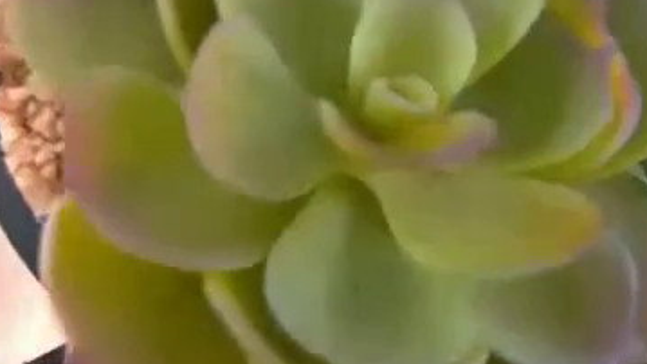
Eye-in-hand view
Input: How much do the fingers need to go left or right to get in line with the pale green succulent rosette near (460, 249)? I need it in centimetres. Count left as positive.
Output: -1.0
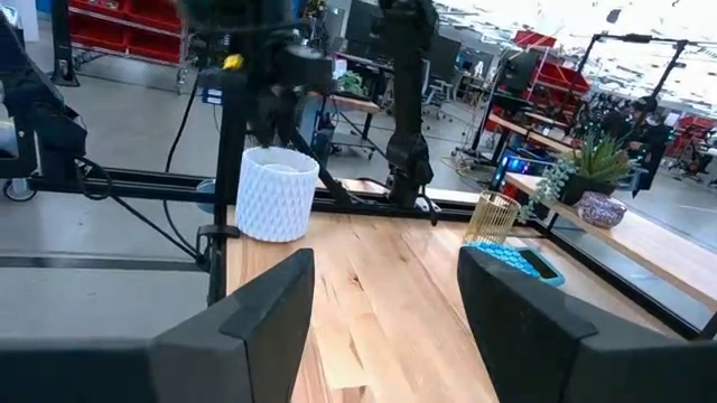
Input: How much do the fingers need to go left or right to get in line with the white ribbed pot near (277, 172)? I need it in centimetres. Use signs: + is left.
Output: 12.6
